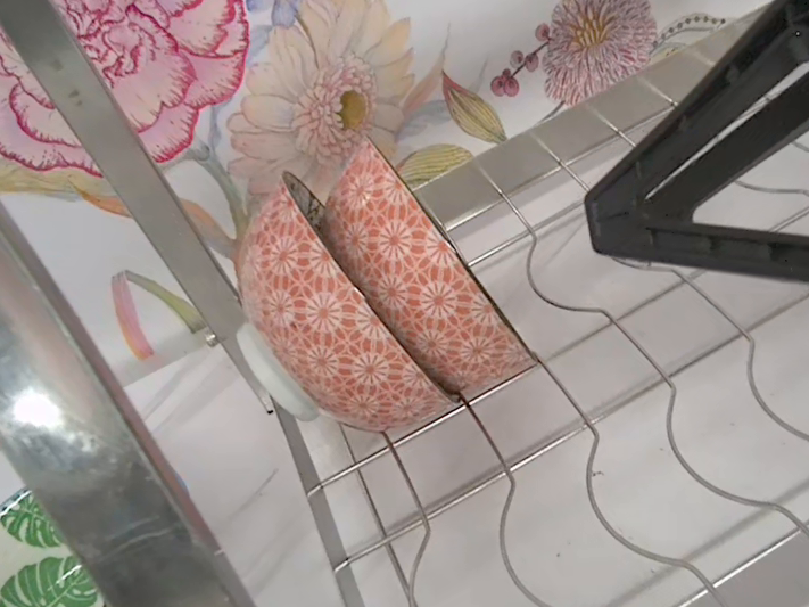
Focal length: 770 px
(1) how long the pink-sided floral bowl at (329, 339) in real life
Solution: 9.3 centimeters
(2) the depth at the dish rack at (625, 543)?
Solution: 31.5 centimeters
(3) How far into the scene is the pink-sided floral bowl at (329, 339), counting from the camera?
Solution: 28.2 centimeters
